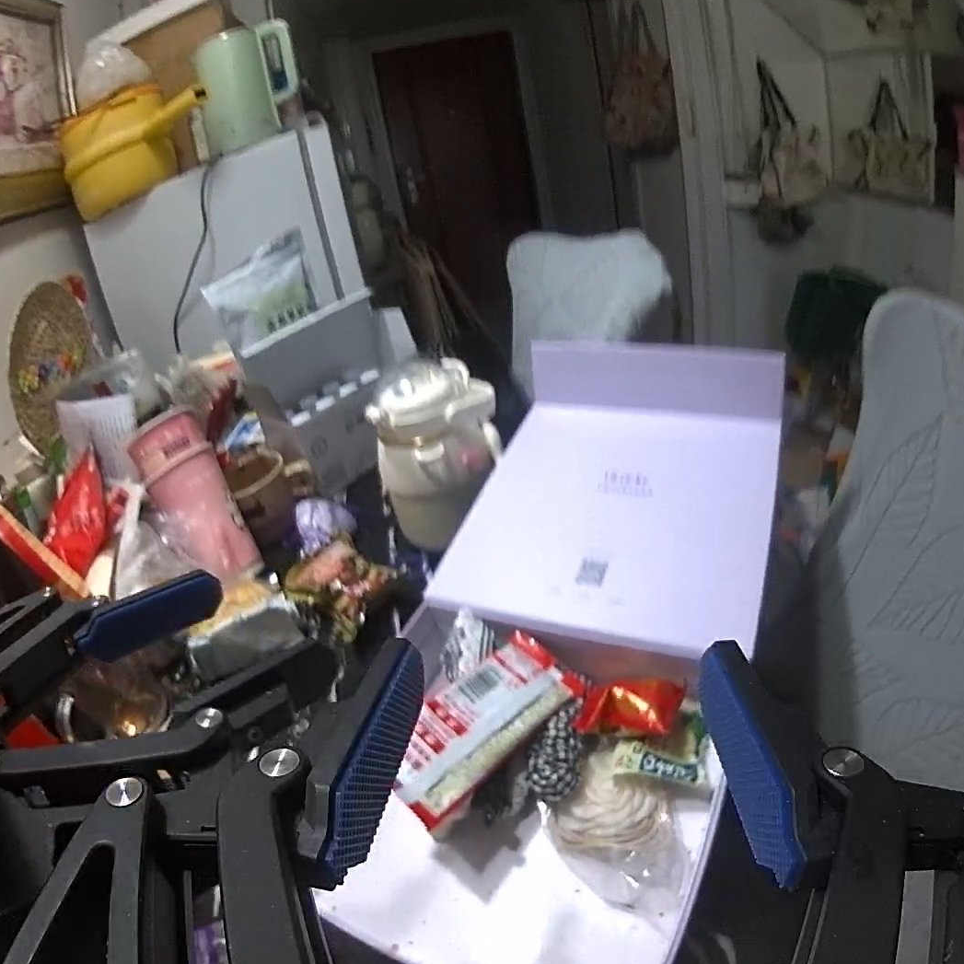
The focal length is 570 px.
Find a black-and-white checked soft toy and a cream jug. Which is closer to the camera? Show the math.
Black-and-white checked soft toy: pixel (551, 760), depth ≈ 29.2 cm
Cream jug: pixel (431, 451), depth ≈ 44.9 cm
Compare the depths: 29.2 < 44.9
Answer: black-and-white checked soft toy
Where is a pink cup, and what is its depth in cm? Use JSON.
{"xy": [191, 479], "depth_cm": 44.7}
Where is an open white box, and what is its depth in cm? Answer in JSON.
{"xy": [500, 911], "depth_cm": 25.2}
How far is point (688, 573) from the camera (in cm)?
35.9
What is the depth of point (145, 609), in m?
0.150
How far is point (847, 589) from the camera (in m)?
0.486
